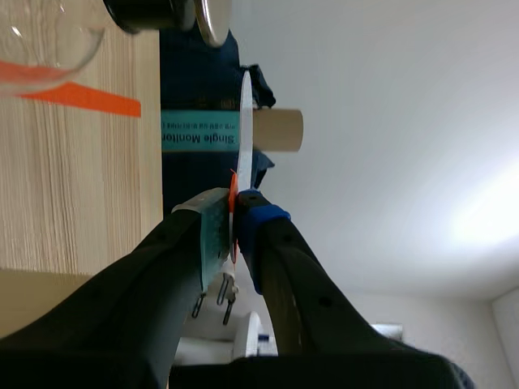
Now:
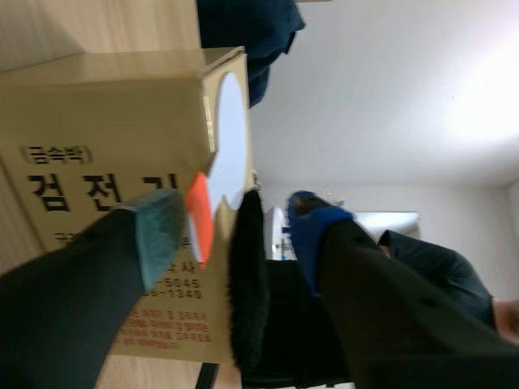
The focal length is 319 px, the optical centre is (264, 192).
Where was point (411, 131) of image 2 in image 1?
[389, 243]
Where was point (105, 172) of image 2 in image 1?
out of view
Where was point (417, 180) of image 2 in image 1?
[399, 289]
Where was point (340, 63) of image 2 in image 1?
[317, 181]
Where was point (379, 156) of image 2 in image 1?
[359, 264]
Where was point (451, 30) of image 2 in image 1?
[416, 160]
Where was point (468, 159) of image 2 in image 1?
[447, 272]
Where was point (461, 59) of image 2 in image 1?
[429, 184]
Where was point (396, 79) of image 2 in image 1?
[371, 197]
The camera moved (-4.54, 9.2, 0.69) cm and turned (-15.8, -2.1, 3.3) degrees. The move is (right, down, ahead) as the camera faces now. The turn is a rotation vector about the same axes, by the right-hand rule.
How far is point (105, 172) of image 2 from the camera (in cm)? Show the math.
Match in image 1: out of view, so can't triangulate
Estimated depth: about 14.0 cm
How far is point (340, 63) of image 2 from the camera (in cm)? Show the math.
Match in image 1: (317, 181)
Lens distortion: small
Without the rotation = (317, 181) rotated by (15.8, 2.1, -3.3) degrees = (329, 86)
Disparity in y = 86 - 63 = 23 px
Pixels from centre = 86 - 192 = -106 px
Depth = (focal length * move down - pixels from centre * move ahead) / disparity = (319 * 9.2 - (-106) * 0.69) / 23 = (2934.8 - (-73.14)) / 23 = 3007.94 / 23 = 130.8 cm
